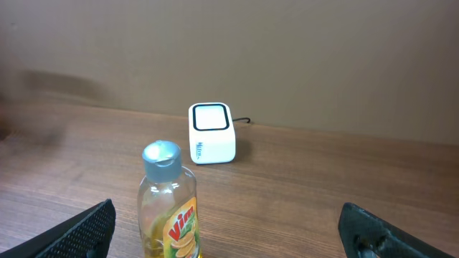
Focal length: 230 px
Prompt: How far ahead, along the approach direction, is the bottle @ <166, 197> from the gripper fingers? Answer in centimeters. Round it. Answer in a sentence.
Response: Measured along the approach axis, the fingertips are short of the bottle @ <166, 197> by 8 centimeters.

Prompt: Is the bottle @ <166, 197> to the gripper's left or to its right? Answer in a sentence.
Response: Measured against the claw, the bottle @ <166, 197> lies left.

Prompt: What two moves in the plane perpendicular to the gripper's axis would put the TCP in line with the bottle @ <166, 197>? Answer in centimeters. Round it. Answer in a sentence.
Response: The sideways and vertical offset from the gripper's axis to the bottle @ <166, 197> is 5 centimeters to the left and 6 centimeters down.

